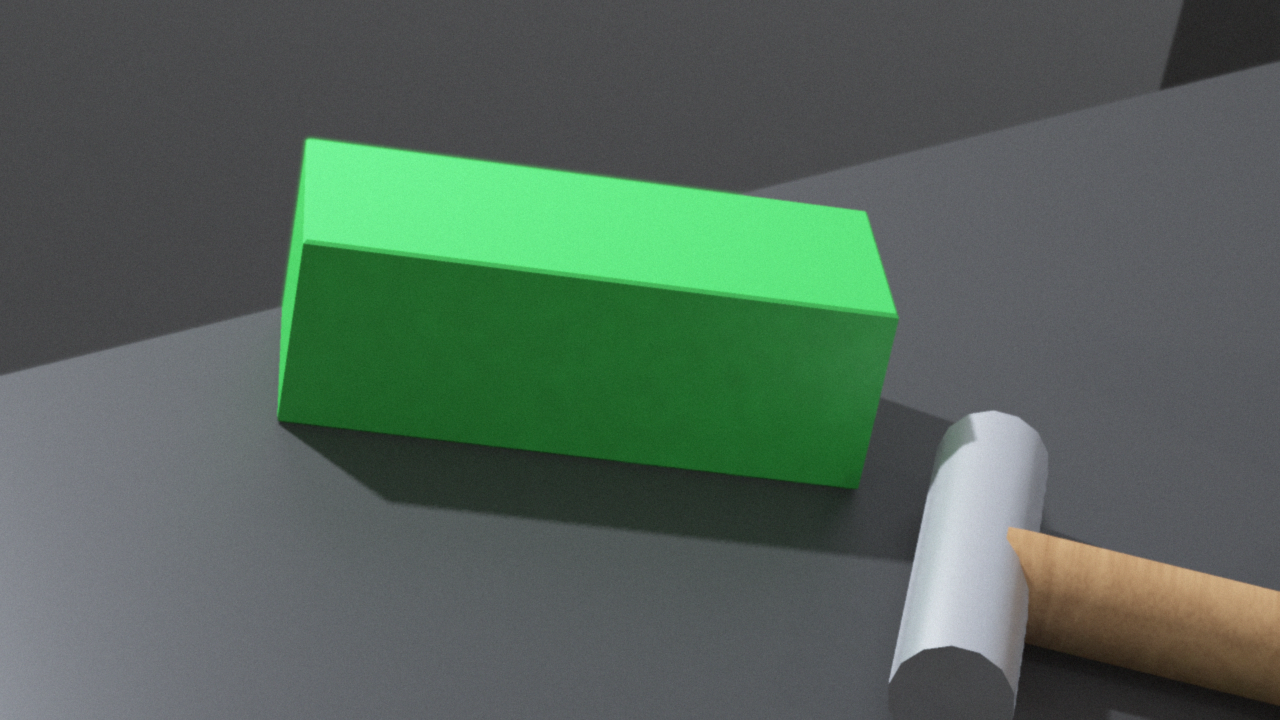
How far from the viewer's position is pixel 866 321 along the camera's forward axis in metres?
0.781

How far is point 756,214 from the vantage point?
816mm

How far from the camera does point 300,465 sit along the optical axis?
767 millimetres

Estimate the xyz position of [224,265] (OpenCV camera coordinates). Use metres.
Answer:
(-0.303, -0.069, 2.445)

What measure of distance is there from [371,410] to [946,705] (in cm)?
16.1

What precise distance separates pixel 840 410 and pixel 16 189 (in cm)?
178.2

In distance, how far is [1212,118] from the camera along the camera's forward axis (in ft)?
3.470

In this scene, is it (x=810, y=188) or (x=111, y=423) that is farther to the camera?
(x=810, y=188)

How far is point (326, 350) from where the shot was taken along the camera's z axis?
0.774 m

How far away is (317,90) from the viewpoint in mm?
2750

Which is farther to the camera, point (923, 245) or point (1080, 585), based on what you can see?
point (923, 245)

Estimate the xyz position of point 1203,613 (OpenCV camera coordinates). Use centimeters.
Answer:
(12.4, 5.6, 73.6)

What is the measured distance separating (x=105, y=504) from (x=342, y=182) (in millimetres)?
103

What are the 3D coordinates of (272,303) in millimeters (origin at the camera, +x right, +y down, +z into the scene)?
(-264, -41, 2406)

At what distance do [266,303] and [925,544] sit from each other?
1693 millimetres

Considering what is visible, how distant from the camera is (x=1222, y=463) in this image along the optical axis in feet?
2.789

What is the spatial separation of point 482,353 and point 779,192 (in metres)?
0.193

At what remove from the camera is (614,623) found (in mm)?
732

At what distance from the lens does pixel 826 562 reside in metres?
0.771

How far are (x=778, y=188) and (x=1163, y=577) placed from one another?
0.244 m
